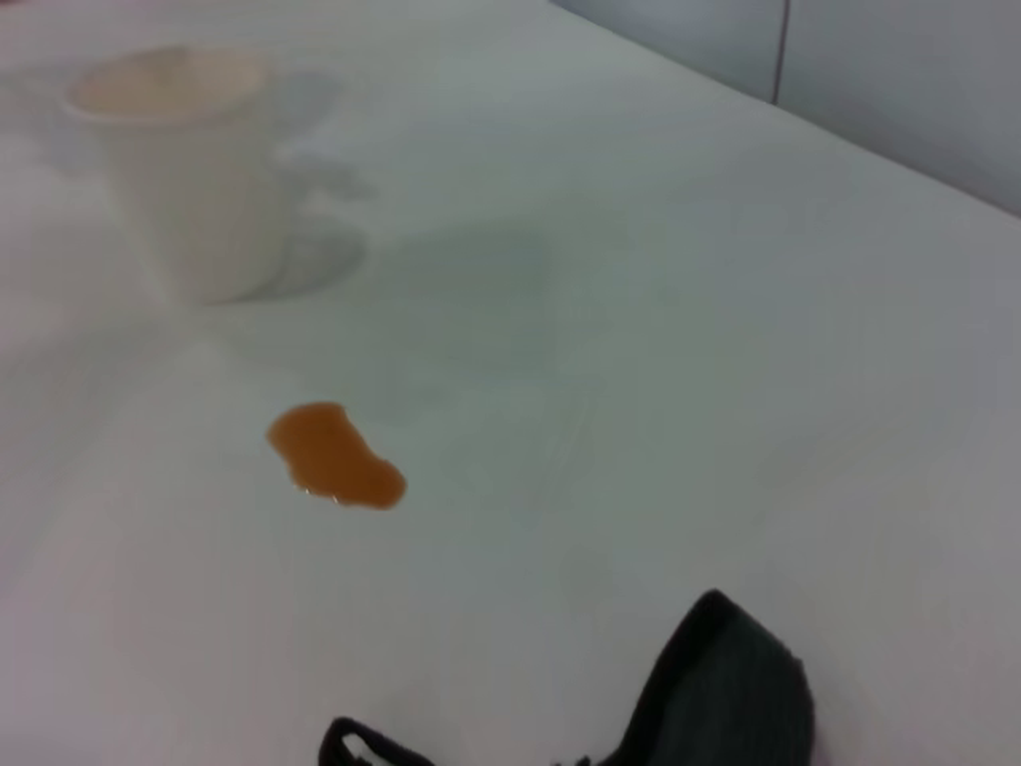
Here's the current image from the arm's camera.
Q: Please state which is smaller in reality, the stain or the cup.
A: the stain
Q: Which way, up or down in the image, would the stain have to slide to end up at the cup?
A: up
